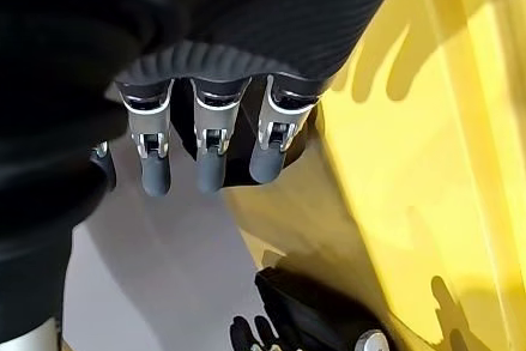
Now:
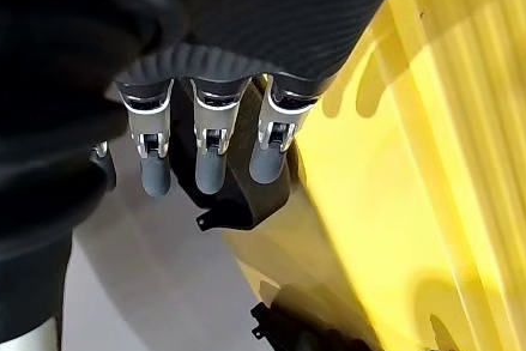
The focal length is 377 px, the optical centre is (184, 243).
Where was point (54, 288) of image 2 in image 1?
on the gripper
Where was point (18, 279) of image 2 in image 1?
on the gripper
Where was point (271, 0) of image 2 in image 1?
on the gripper
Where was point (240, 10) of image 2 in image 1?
on the gripper
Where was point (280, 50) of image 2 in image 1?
on the gripper
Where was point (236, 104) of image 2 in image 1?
on the gripper
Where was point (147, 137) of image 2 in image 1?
on the gripper
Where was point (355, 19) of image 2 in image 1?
on the gripper
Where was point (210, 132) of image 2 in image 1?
on the gripper
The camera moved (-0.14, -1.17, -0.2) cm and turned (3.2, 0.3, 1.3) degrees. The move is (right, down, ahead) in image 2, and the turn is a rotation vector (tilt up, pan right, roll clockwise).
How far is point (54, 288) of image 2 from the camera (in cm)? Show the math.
Same point in image 1: it moves with the camera, so can't triangulate
Estimated depth: about 6.8 cm
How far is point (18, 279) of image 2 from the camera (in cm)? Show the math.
Same point in image 1: it moves with the camera, so can't triangulate
Estimated depth: about 6.0 cm
